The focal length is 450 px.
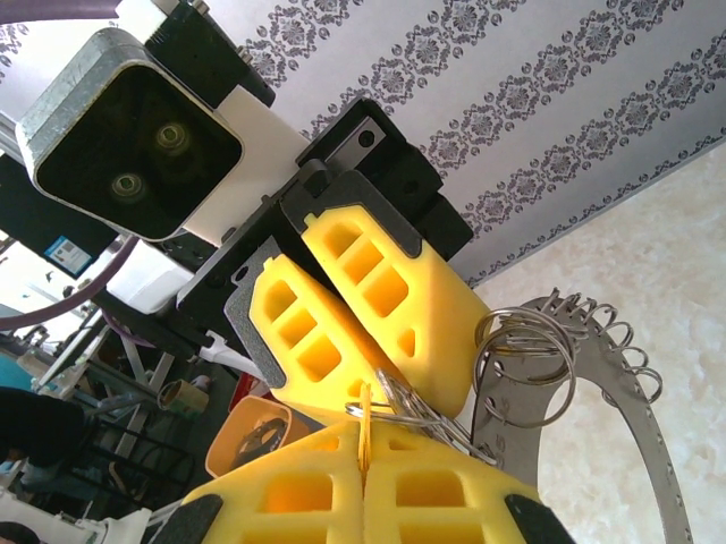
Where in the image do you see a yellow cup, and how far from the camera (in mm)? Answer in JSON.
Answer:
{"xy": [244, 436], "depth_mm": 940}

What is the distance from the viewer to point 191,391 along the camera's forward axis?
10.668ft

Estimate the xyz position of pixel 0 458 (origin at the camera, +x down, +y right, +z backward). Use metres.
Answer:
(0.977, -1.948, -2.374)

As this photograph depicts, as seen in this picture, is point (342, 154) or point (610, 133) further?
point (610, 133)

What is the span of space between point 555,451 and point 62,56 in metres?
0.82

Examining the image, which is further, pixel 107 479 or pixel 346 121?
pixel 107 479

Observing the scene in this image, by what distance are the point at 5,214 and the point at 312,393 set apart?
94.1cm

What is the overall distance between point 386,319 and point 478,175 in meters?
0.65

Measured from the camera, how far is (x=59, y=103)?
114 millimetres

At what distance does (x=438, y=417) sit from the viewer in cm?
9.8

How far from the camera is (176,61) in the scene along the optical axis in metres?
0.12

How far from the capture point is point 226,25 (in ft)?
1.92

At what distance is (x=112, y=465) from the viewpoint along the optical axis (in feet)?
9.15

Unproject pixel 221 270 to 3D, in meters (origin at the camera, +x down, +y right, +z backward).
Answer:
(-0.002, -0.049, -0.153)

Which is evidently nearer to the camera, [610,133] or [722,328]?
[722,328]

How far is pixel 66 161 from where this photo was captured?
113mm

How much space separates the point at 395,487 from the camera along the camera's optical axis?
0.222ft

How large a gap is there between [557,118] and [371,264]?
2.117ft
